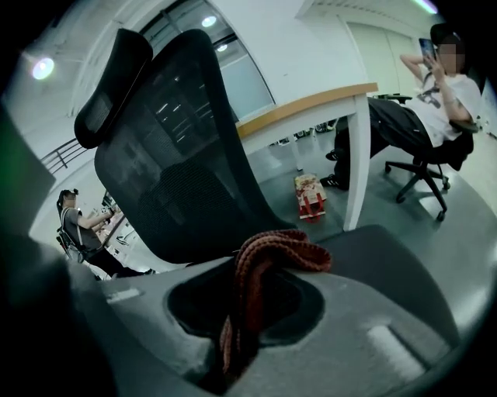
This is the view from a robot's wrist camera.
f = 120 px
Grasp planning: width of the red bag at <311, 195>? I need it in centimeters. 21 centimeters.
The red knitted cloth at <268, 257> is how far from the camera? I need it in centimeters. 8 centimeters.
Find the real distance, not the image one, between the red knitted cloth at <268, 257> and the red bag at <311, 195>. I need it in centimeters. 83 centimeters.
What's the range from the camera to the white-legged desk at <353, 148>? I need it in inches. 12 inches.
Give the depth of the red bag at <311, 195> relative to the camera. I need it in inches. 31 inches.
